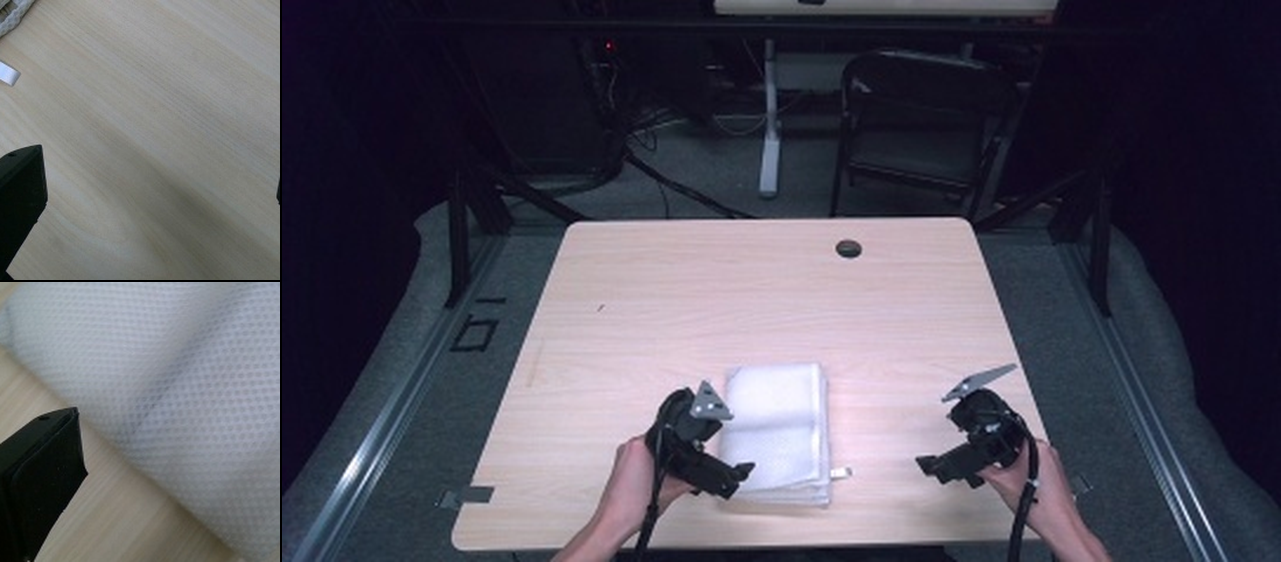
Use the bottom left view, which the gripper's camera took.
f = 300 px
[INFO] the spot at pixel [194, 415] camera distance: 15 centimeters
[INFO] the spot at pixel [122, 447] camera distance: 16 centimeters
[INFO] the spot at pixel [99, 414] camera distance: 17 centimeters
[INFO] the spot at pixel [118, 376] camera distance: 16 centimeters
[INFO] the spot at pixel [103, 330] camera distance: 17 centimeters
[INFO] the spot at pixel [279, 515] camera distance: 13 centimeters
